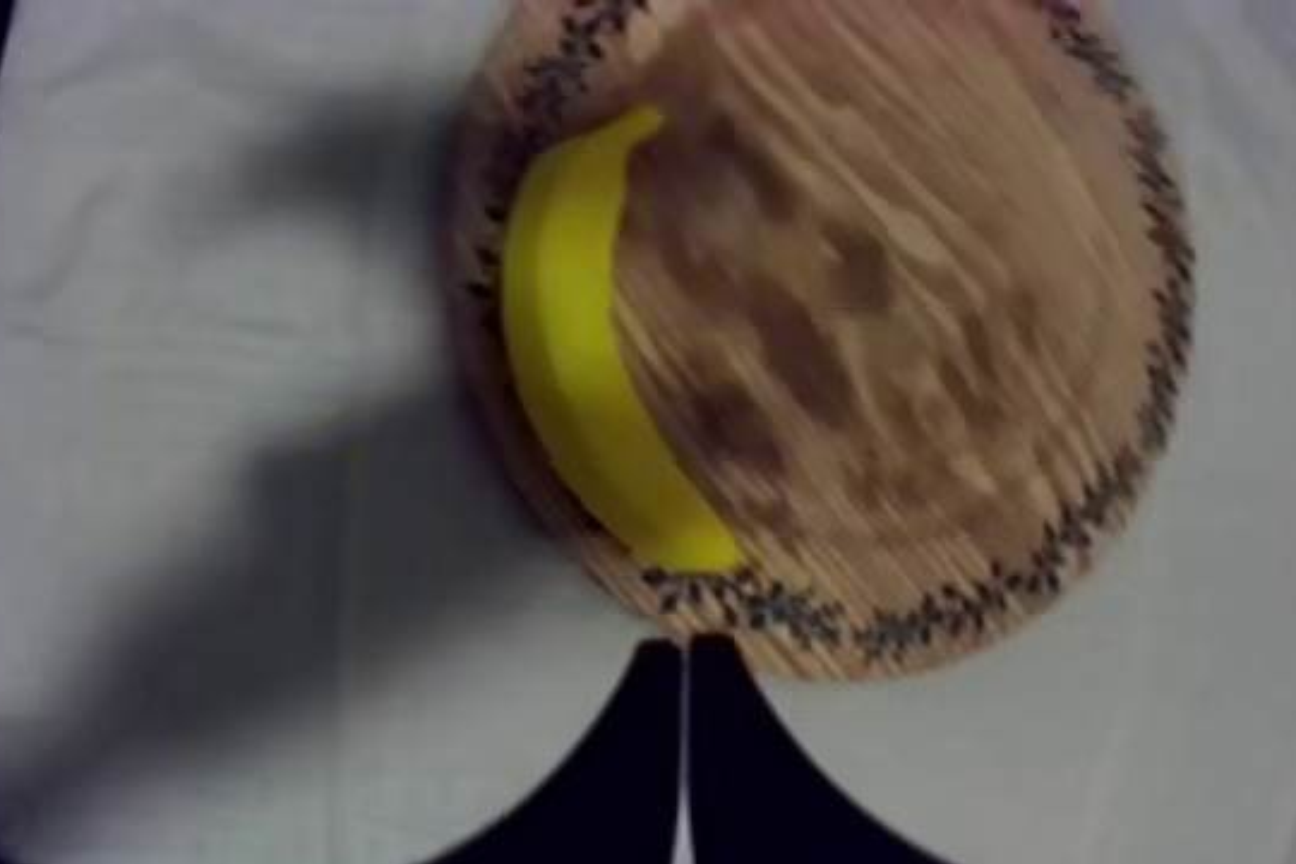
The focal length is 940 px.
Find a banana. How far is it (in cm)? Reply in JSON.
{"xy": [582, 361], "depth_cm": 25.0}
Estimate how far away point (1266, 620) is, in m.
0.414
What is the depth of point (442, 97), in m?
0.266
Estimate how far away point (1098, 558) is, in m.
0.353
